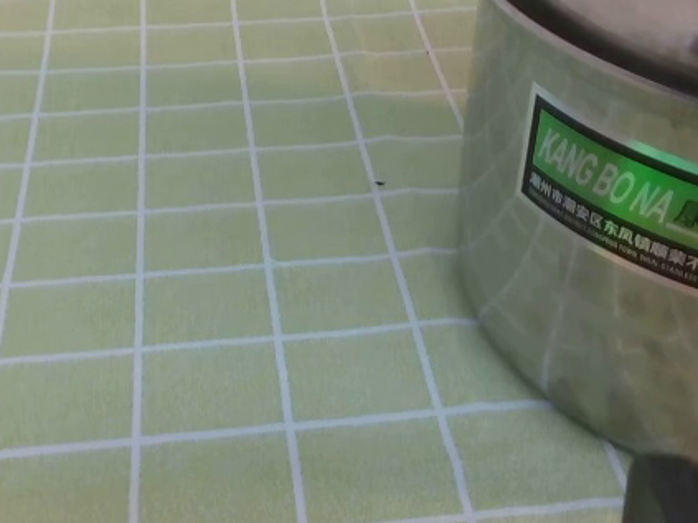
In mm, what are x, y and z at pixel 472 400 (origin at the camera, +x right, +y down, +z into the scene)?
(41, 46, 330)

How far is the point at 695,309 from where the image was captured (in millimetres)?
275

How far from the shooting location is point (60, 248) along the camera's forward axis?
0.39 metres

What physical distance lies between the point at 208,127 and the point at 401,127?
90mm

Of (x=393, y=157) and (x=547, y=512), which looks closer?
(x=547, y=512)

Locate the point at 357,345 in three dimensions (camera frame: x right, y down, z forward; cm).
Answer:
(0.3, 3.0, 35.0)

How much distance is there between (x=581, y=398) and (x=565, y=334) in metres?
0.02

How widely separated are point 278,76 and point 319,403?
0.730ft

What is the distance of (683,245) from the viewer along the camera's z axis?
0.26m

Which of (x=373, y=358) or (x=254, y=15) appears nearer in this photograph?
(x=373, y=358)

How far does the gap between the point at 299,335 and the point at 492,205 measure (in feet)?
0.27

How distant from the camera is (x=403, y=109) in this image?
47.5 cm

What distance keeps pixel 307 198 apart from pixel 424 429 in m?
0.13

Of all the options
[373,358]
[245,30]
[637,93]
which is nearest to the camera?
[637,93]

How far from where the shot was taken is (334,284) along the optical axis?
37.5cm

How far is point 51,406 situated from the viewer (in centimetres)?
32.5

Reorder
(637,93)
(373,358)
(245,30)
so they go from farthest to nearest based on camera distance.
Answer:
(245,30)
(373,358)
(637,93)

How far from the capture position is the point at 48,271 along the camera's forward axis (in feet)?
1.24

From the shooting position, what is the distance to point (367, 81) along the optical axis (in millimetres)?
495

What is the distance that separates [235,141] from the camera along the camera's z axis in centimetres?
45.3

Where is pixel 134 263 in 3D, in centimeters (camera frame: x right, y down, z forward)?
(-8.3, 0.1, 38.3)

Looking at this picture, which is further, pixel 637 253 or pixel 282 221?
pixel 282 221

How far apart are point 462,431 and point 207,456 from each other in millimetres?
81
